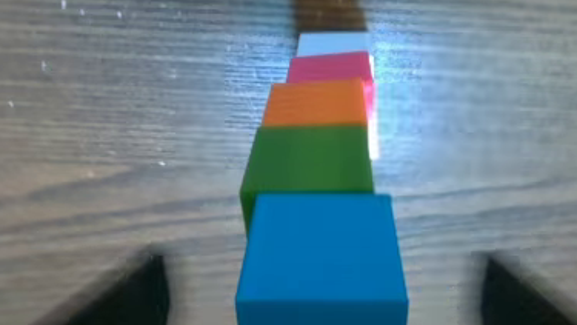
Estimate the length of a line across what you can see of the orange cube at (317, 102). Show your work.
Actual size: about 2.4 cm
Opposite edges: (268, 102), (363, 102)
Size in the image = 363 - 268 = 95 px
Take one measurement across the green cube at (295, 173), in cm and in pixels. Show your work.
Actual size: about 2.6 cm
Opposite edges: (243, 180), (370, 165)
Size in the image = sqrt((370 - 243)^2 + (180 - 165)^2) = 128 px
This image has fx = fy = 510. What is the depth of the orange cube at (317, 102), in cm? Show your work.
Depth = focal length * actual size / size in the image = 510 * 2.4 / 95 = 12.9 cm
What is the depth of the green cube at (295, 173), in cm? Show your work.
Depth = focal length * actual size / size in the image = 510 * 2.6 / 128 = 10.4 cm
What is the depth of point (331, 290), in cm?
7.8
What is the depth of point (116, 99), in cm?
20.5
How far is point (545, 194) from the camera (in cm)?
22.3
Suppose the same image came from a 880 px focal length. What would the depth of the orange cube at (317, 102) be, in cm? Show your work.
Depth = focal length * actual size / size in the image = 880 * 2.4 / 95 = 22.2 cm
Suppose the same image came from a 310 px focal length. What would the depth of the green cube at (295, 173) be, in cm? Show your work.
Depth = focal length * actual size / size in the image = 310 * 2.6 / 128 = 6.3 cm
